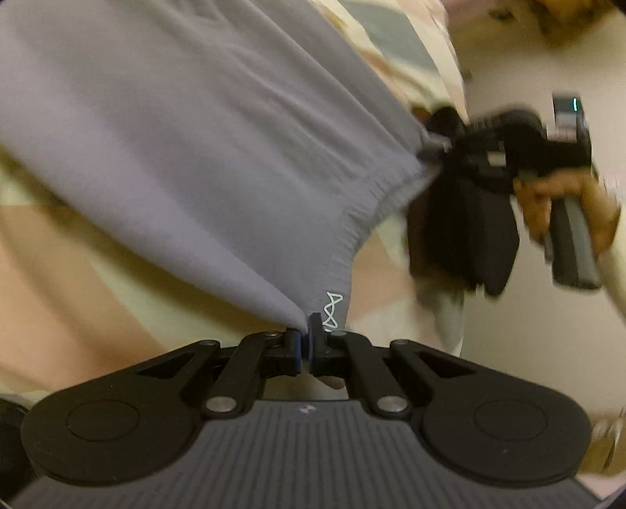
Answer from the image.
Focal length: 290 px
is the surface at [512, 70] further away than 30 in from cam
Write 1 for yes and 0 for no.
1
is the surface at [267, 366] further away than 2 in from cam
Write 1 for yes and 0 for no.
1
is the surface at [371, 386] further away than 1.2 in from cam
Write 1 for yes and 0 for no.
1
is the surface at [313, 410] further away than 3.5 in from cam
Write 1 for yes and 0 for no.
0
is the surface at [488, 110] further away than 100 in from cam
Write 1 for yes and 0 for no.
0
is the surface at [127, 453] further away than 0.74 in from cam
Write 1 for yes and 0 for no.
1
